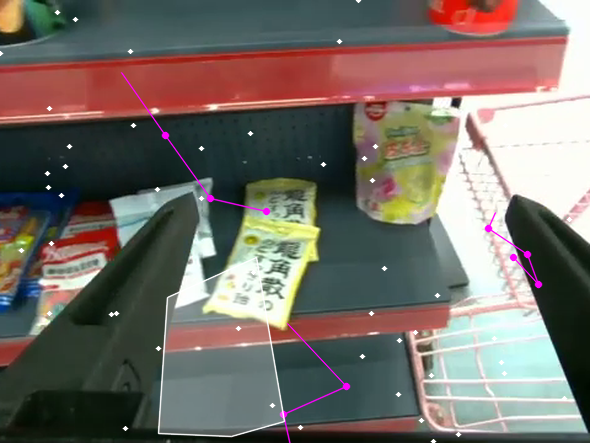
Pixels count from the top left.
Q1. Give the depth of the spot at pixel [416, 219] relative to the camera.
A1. approximately 0.695 m

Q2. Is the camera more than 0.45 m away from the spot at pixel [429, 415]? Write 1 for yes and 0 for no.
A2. 1

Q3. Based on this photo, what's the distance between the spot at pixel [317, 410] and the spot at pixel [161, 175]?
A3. approximately 0.594 m

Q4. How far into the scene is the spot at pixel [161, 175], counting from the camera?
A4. approximately 0.769 m

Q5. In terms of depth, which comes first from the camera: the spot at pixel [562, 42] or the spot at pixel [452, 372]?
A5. the spot at pixel [562, 42]

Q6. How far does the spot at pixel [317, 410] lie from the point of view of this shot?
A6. approximately 0.883 m

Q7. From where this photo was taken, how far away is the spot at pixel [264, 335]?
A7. approximately 0.608 m

